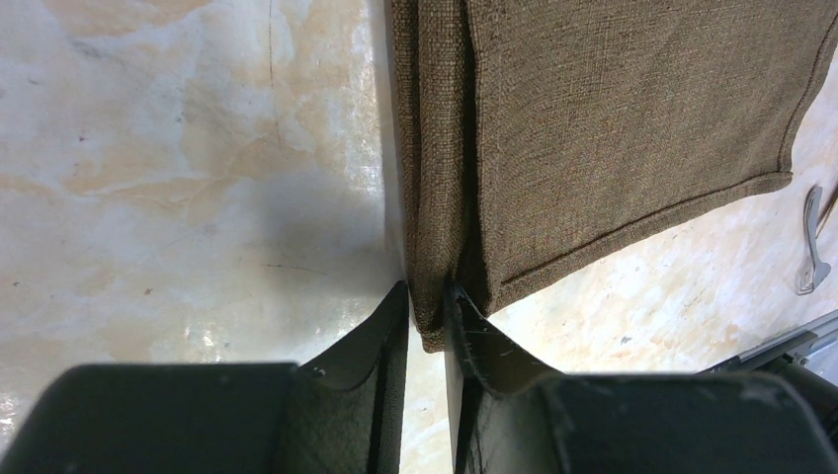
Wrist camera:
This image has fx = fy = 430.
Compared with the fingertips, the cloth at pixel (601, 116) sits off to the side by 0.064 meters to the right.
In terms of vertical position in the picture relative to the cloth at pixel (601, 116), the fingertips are further down.
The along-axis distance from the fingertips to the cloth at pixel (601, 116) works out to 0.052 meters.
